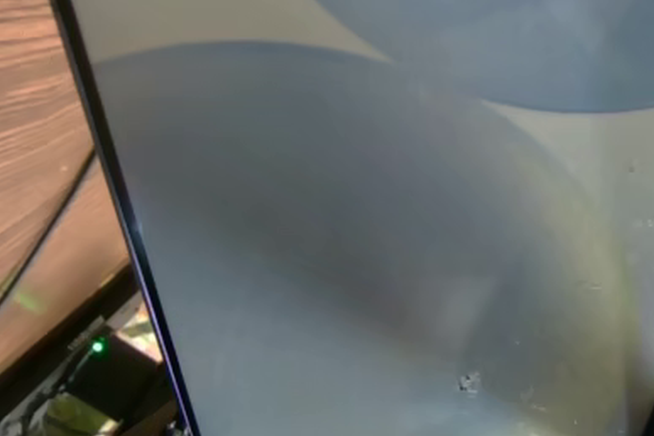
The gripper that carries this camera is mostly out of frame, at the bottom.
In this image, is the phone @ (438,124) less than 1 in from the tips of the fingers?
no

